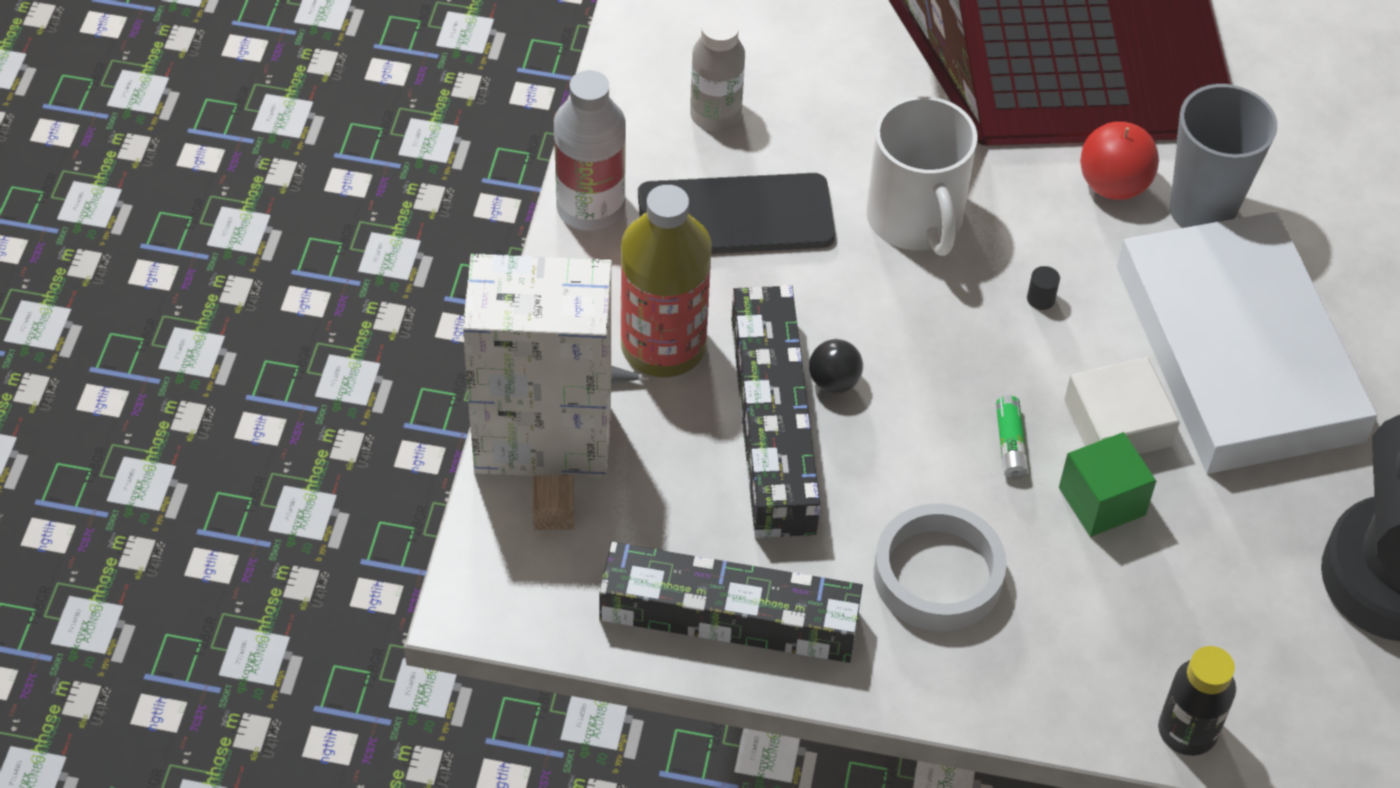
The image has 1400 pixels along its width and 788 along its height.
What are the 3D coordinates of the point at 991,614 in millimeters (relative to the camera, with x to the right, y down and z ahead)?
(210, 159, 1879)

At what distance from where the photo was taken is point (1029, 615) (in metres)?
1.879

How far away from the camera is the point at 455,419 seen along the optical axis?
9.925 feet

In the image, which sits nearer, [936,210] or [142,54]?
[936,210]

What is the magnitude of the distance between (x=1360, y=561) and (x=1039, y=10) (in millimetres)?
590

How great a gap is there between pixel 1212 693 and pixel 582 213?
0.633m

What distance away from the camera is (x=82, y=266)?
3.139 metres

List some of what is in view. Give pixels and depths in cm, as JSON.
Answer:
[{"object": "battery", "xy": [1011, 437], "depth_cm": 194.8}, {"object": "box", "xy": [730, 602], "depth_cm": 183.2}]

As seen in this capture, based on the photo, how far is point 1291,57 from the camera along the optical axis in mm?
2206

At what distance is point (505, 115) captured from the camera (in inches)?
129.89

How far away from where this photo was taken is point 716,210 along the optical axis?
6.822 ft

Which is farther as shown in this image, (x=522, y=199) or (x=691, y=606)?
(x=522, y=199)

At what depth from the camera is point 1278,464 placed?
1963 millimetres

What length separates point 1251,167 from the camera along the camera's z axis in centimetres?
201.3

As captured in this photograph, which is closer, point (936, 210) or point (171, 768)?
point (936, 210)

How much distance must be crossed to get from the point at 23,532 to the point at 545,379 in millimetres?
1274

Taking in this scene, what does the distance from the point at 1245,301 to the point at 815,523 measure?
390 mm

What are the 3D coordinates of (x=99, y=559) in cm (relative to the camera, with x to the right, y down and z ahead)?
(-66.9, 18.5, 290.1)
